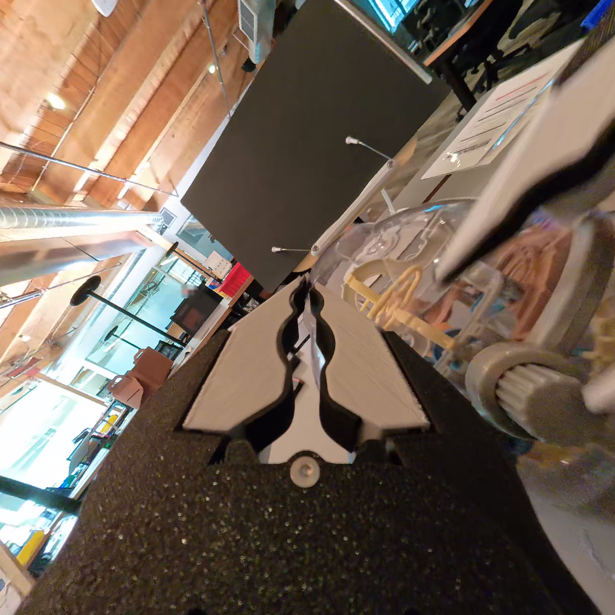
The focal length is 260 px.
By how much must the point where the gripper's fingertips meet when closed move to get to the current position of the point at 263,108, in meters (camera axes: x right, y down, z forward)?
(-0.082, -0.356, 0.328)

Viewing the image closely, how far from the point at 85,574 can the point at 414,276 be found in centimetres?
14.0

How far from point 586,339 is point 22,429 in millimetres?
7424

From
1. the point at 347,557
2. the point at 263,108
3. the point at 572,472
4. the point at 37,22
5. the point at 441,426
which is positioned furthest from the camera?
the point at 37,22

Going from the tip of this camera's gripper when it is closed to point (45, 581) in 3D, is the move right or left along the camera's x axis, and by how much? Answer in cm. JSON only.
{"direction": "left", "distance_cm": 4.2}

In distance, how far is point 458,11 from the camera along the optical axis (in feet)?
5.691

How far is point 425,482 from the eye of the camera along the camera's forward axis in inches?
1.99

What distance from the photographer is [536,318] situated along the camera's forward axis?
0.099 metres

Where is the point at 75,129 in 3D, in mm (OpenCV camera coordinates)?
(-3009, -2306, 3350)

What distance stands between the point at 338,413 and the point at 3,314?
6663mm

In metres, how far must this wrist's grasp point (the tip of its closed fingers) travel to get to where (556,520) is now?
0.222

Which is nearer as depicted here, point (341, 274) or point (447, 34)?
point (341, 274)

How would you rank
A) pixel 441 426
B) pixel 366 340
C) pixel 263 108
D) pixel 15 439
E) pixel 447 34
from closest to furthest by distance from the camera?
1. pixel 441 426
2. pixel 366 340
3. pixel 263 108
4. pixel 447 34
5. pixel 15 439

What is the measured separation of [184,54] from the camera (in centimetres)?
425.1

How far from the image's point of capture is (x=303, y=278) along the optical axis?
0.138 m

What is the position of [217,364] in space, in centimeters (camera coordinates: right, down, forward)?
(-2.8, 1.8, 8.2)

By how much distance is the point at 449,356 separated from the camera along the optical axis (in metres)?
0.108

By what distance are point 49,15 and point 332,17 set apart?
3.429 m

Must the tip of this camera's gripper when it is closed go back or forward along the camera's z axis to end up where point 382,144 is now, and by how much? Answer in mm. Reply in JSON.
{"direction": "forward", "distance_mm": 292}

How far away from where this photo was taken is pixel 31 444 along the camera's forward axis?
4727 millimetres

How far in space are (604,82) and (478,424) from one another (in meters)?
0.099

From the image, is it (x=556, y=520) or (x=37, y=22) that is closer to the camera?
(x=556, y=520)

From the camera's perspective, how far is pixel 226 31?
426.9 cm

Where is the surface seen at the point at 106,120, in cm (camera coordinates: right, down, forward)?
(-264.4, -246.2, 339.9)

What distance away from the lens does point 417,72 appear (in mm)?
417

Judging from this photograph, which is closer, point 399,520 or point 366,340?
point 399,520

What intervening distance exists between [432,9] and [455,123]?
1073 mm
